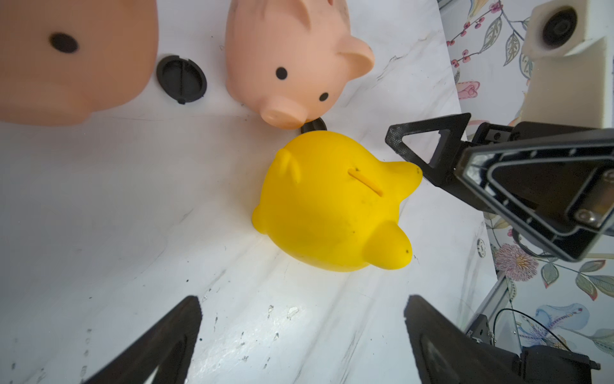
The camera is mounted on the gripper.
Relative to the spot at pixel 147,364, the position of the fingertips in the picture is higher.
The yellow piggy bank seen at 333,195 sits 2.2 inches from the gripper's fingertips.
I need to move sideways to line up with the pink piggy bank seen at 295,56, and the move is 0.2 inches to the left.
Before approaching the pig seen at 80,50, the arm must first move 3.5 inches to the left and 3.7 inches up.
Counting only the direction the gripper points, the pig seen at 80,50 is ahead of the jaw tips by 1.4 inches.
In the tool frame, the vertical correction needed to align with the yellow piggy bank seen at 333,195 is 1.1 inches up.
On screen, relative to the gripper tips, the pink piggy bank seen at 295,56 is higher.
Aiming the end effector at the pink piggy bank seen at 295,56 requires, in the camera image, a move up.
